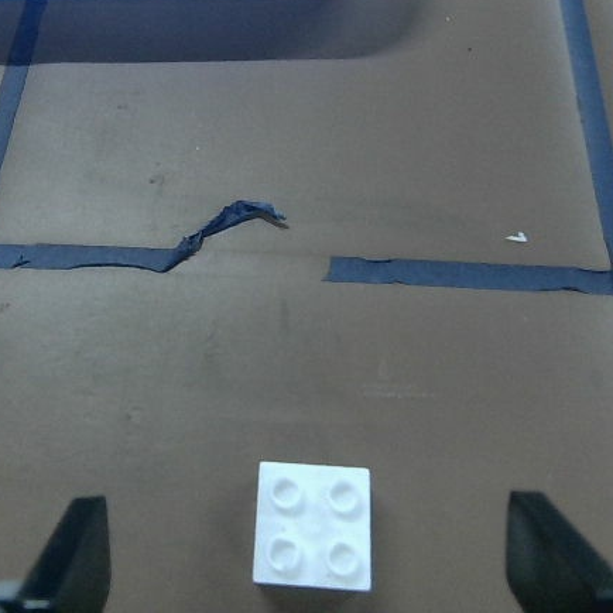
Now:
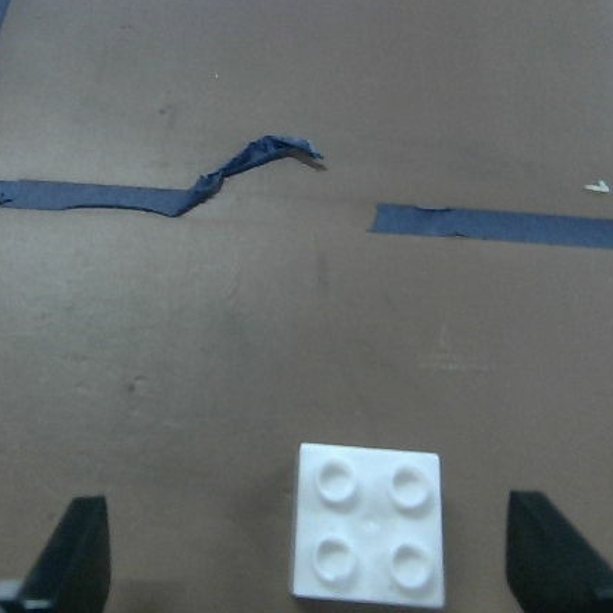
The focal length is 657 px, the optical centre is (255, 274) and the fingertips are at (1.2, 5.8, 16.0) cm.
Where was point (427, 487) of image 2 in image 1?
[358, 497]
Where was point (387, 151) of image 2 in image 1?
[340, 211]
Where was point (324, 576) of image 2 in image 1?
[276, 567]
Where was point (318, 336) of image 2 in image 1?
[280, 371]
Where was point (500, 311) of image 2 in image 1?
[431, 347]
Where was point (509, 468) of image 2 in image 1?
[433, 478]
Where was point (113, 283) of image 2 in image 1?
[113, 330]
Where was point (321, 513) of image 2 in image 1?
[275, 517]
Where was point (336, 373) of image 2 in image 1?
[295, 402]
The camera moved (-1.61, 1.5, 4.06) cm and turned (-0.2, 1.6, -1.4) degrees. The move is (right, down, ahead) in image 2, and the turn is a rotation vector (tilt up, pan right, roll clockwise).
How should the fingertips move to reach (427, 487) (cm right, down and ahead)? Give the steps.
Match in image 1: (358, 497)
Lens distortion: small
Without the rotation = (358, 497) rotated by (0.2, -1.6, 1.4) degrees = (334, 496)
Shift in x = 334 - 427 = -93 px
Pixels from centre = 334 - 255 = 79 px
Depth = (focal length * move right - pixels from centre * move ahead) / shift = (657 * (-1.61) - 79 * 4.06) / (-93) = (-1057.77 - 320.74) / (-93) = -1378.51 / (-93) = 14.8 cm
Right of the camera = (x - centre x) * depth / focal length = (427 - 255) * 14.8 / 657 = 3.9 cm
Down from the camera = (y - centre y) * depth / focal length = (487 - 274) * 14.8 / 657 = 4.8 cm
Offset = (right, down, depth) - fingertips = (3.9, 4.8, 14.8) - (1.2, 5.8, 16.0) = (2.7, -1.0, -1.2) cm
Between the fingers? maybe
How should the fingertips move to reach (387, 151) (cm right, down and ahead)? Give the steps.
Match in image 1: (340, 211)
Lens distortion: small
Without the rotation = (340, 211) rotated by (0.2, -1.6, 1.4) degrees = (323, 211)
Shift in x = 323 - 387 = -64 px
Pixels from centre = 323 - 255 = 68 px
Depth = (focal length * move right - pixels from centre * move ahead) / shift = (657 * (-1.61) - 68 * 4.06) / (-64) = (-1057.77 - 276.08) / (-64) = -1333.85 / (-64) = 20.8 cm
Right of the camera = (x - centre x) * depth / focal length = (387 - 255) * 20.8 / 657 = 4.2 cm
Down from the camera = (y - centre y) * depth / focal length = (151 - 274) * 20.8 / 657 = -3.9 cm
Offset = (right, down, depth) - fingertips = (4.2, -3.9, 20.8) - (1.2, 5.8, 16.0) = (3.0, -9.7, 4.8) cm
Between the fingers? no
